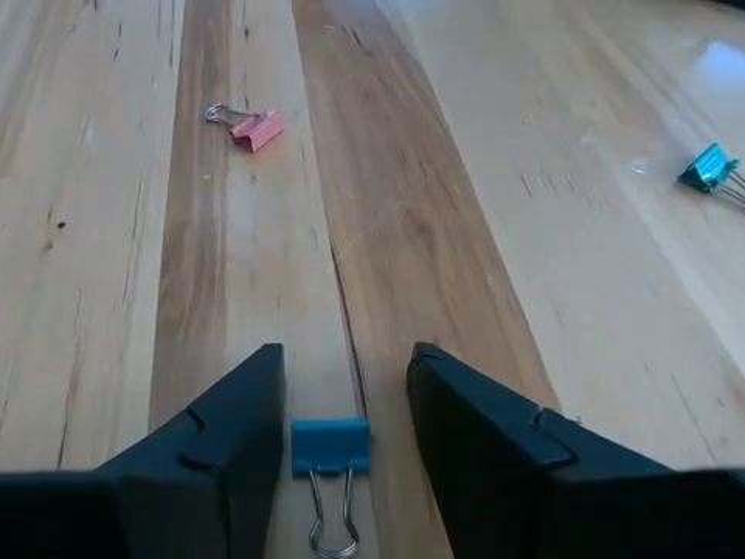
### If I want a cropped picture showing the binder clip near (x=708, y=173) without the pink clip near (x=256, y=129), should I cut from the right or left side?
left

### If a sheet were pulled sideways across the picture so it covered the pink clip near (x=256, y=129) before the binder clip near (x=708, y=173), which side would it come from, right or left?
left

